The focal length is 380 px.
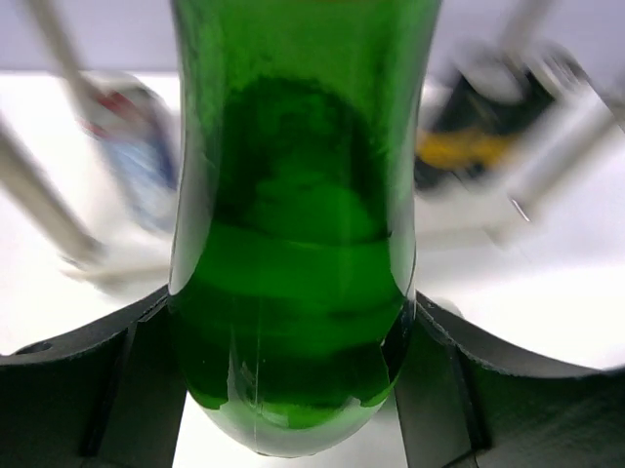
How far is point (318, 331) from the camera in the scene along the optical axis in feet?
0.268

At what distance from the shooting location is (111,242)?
1.182 ft

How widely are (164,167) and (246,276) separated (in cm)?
23.4

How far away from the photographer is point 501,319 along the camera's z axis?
43.1 cm

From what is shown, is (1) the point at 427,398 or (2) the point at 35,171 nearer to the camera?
(1) the point at 427,398

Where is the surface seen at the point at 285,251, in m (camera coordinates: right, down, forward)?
(-0.005, 0.003, 0.077)

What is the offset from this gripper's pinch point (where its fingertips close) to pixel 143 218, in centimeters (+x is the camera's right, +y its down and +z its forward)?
(-14.9, -3.4, 20.2)

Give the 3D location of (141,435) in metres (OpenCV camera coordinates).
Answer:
(-0.041, 0.048, 0.092)

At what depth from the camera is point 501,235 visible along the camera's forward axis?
0.413 m

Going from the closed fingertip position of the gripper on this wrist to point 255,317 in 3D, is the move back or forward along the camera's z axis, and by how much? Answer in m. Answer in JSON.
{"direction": "back", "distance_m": 0.067}

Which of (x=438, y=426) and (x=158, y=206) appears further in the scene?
(x=158, y=206)

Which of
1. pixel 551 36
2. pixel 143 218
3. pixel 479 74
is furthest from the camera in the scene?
pixel 551 36

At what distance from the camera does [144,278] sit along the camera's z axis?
35.1 cm

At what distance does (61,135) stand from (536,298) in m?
0.636

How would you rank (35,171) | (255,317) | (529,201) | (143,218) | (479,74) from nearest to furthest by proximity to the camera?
(255,317) → (35,171) → (479,74) → (143,218) → (529,201)

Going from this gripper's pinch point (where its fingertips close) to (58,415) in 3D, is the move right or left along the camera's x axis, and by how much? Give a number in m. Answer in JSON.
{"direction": "left", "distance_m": 0.036}

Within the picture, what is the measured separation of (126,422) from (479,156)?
338mm

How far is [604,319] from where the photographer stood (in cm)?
44.3

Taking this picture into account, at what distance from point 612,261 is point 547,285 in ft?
0.361

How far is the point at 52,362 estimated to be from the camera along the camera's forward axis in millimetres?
63

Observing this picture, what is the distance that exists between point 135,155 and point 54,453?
0.768ft

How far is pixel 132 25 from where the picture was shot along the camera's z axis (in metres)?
0.496

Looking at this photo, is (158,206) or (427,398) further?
(158,206)

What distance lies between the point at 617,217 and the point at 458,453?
1.990 ft

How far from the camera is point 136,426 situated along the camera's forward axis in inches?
3.52

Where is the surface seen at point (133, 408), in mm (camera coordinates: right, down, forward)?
(-41, 40, 87)

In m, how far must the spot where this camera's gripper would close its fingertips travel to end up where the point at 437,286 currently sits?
0.335
